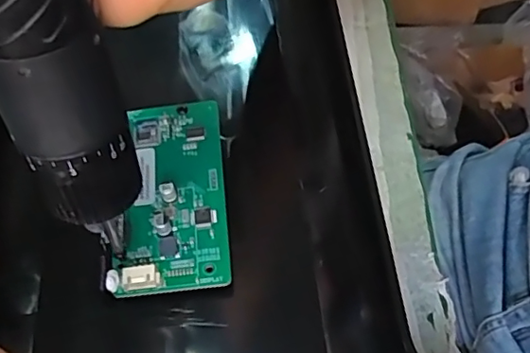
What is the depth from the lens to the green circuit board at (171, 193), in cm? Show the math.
Opposite edges: (166, 105), (166, 293)
Real span across the view ~ 7.9 cm
Apparent span = 293 - 105 = 188 px
Focal length ~ 550 px
Depth = focal length * real span / apparent span = 550 * 7.9 / 188 = 23.1 cm
